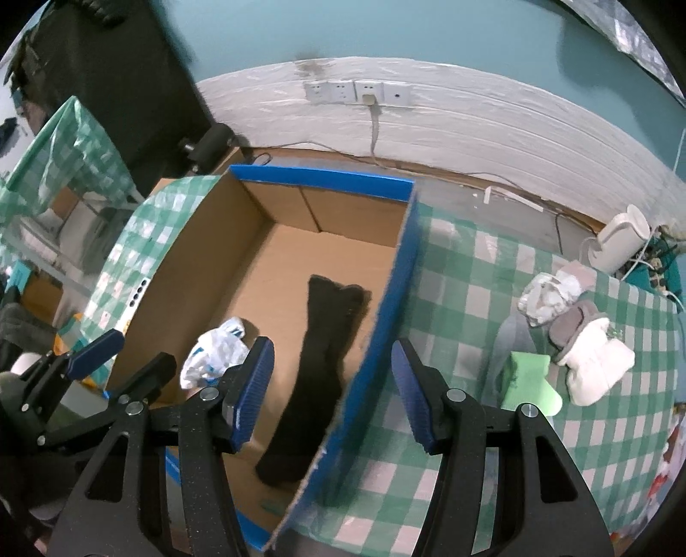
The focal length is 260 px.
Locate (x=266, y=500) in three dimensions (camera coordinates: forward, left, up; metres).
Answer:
(0.191, 0.066, -0.226)

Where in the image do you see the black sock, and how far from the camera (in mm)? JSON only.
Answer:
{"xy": [320, 373], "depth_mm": 250}

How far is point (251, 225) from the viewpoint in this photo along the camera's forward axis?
35.4 centimetres

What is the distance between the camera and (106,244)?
107.9 cm

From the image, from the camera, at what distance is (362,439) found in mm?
221

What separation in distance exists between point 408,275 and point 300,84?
78.1 centimetres

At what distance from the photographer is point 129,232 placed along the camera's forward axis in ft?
1.445

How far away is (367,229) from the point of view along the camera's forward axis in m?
0.296

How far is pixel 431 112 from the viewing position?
0.624 m

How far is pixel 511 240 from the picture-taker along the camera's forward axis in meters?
0.276

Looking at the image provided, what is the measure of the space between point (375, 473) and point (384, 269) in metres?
0.224

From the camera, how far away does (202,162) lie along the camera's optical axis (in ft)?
2.818

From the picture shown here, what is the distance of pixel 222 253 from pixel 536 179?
91.2 cm

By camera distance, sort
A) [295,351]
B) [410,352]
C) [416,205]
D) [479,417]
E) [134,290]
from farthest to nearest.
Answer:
1. [134,290]
2. [295,351]
3. [416,205]
4. [410,352]
5. [479,417]

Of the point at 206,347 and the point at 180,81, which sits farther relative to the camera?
the point at 180,81

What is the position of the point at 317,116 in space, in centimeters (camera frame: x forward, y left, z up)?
(80.3, 5.3, 56.2)

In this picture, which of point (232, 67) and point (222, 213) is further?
point (232, 67)

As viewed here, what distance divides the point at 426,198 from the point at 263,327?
2.335 feet
